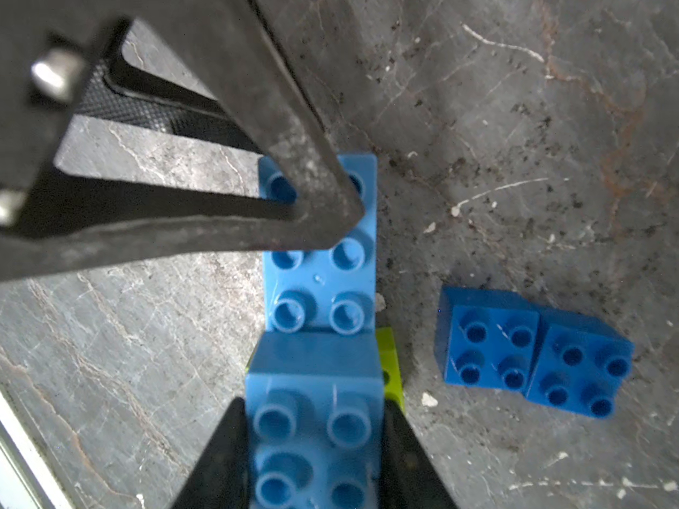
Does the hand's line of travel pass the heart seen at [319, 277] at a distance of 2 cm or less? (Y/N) N
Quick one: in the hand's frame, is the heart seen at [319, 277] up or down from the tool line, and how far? up by 3.0 cm
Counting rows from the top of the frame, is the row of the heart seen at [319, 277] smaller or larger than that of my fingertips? smaller
